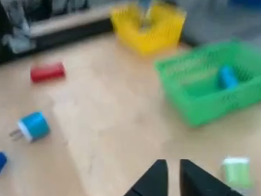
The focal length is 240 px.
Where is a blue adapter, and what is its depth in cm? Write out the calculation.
Pixel: (30, 127)
Endpoints: (22, 117), (34, 140)
Apparent span = sqrt((34 - 22)^2 + (140 - 117)^2) = 26 px
Physical span: about 3.4 cm
Depth = focal length * physical span / apparent span = 240 * 3.4 / 26 = 31.4 cm
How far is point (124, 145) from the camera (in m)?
0.324
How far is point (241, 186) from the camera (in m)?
0.240
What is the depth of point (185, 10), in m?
2.851
